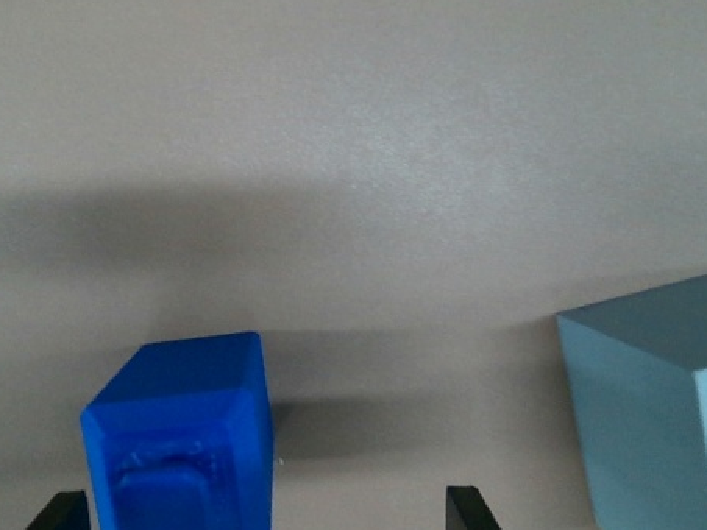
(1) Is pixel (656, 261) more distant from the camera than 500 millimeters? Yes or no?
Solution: No.
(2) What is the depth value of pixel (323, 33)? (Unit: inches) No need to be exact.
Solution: The depth is 8 inches.
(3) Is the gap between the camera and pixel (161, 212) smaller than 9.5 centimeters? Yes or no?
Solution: No.
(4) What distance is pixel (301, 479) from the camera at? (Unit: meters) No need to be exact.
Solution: Approximately 0.23 meters.
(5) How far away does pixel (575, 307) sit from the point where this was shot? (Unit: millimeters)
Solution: Depth: 236 millimeters.
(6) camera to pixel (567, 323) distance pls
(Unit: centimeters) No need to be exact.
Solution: Approximately 23 centimeters.
